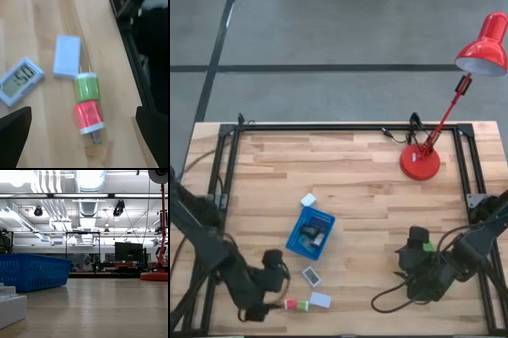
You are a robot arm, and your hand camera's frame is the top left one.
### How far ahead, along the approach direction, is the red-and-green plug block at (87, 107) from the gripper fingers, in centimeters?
6.5

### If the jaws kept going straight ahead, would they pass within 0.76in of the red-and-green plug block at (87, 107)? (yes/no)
No.

